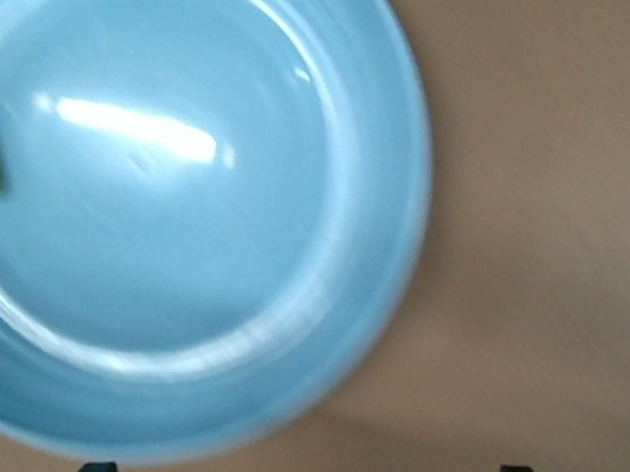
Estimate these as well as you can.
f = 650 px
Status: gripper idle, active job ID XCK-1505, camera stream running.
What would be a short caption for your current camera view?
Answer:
Shiny blue plate on a brown surface
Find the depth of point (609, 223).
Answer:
22.7 cm from the camera.
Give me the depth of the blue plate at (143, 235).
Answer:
Around 23.5 cm.
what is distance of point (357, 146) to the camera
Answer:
The camera is 22.1 cm from point (357, 146).
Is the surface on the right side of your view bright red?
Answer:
No, it's brown.
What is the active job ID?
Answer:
XCK-1505
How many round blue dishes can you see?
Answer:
There is one round blue dish.
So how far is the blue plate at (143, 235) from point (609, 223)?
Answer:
The distance is about 16.6 cm.
